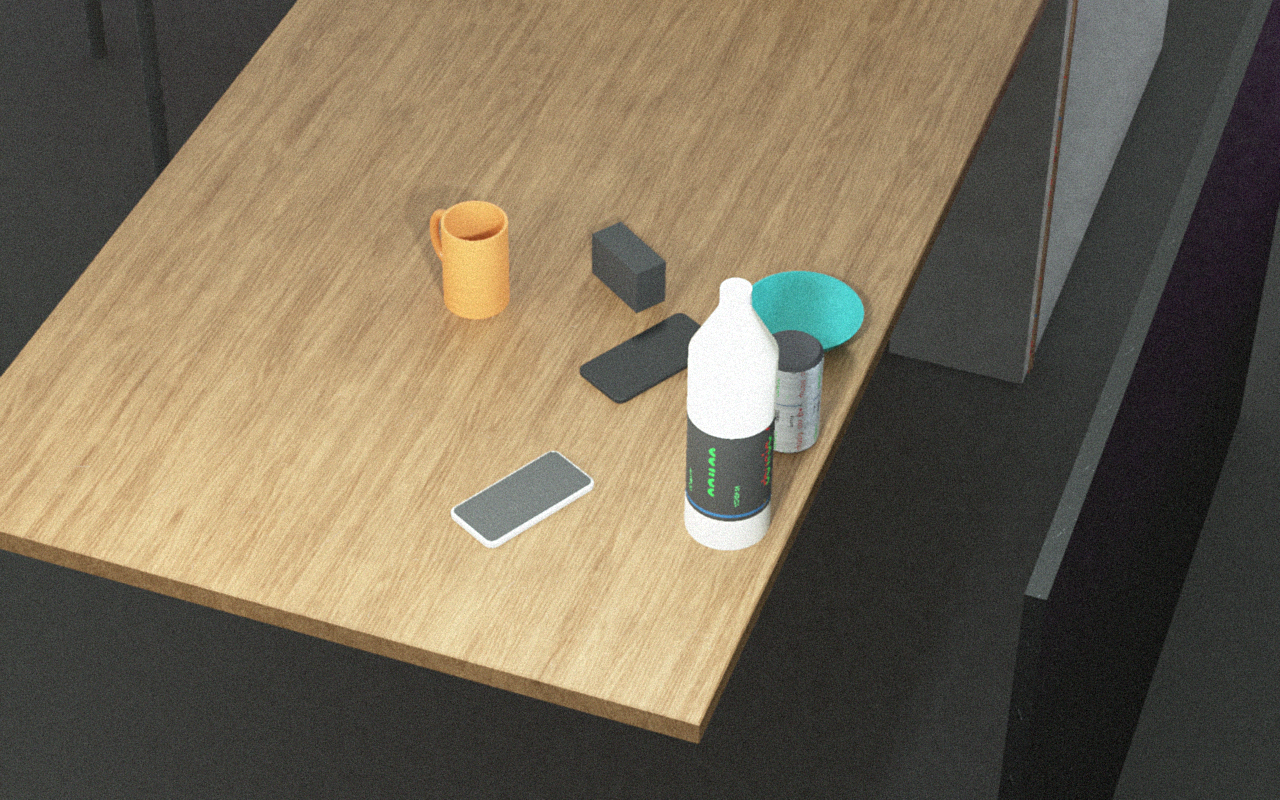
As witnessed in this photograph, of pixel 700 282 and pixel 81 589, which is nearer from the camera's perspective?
pixel 700 282

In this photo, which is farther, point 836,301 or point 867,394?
point 867,394

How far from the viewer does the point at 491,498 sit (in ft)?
10.542

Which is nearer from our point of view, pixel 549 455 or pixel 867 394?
pixel 549 455

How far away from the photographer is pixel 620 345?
11.138 ft

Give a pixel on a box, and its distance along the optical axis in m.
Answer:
(628,267), 3.420 m

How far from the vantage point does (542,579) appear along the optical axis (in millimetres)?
3138

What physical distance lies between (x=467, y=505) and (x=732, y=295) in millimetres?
402

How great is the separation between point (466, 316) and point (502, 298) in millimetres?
44

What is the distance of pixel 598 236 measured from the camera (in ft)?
11.341

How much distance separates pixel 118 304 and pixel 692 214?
2.169 feet

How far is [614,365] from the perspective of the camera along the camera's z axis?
132.69 inches

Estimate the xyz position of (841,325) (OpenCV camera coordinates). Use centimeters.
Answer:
(22.2, -8.2, 342.3)

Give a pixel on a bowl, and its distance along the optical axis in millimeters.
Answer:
[808, 306], 3451 millimeters

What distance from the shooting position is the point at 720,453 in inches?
121.40

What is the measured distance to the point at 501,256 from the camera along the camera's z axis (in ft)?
11.151

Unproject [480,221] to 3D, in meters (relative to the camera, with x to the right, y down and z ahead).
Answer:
(-0.176, -0.197, 3.435)

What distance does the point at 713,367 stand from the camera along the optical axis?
3.019m

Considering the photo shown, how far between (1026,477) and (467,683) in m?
0.869
